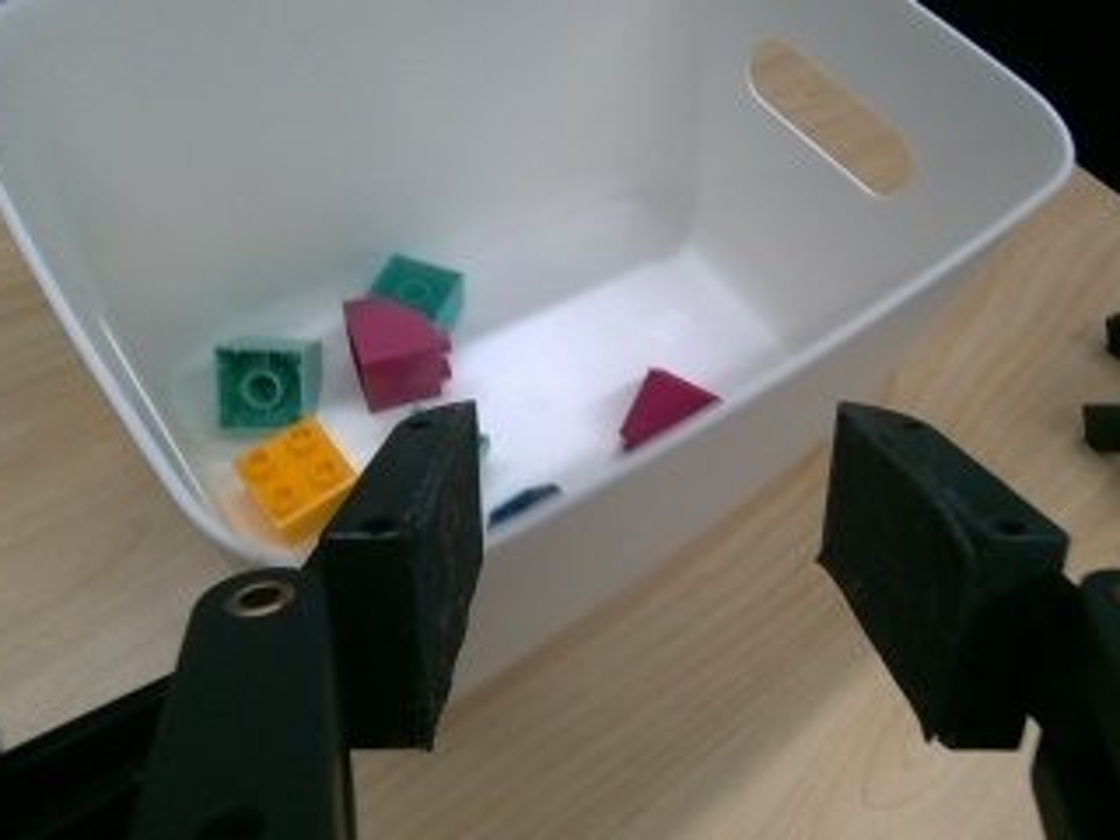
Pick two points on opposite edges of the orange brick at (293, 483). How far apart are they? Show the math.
True span ≈ 3.2 cm
Edges: (259, 510), (337, 451)
Apparent span = √((337 - 259)² + (510 - 451)²) = 98 px
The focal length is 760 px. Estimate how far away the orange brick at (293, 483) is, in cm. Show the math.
Depth = focal length · true span / apparent span = 760 · 3.2 / 98 = 24.8 cm
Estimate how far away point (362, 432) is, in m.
0.292
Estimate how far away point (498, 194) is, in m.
0.334
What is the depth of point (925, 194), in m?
0.268
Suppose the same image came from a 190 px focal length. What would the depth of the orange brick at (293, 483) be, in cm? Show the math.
Depth = focal length · true span / apparent span = 190 · 3.2 / 98 = 6.2 cm
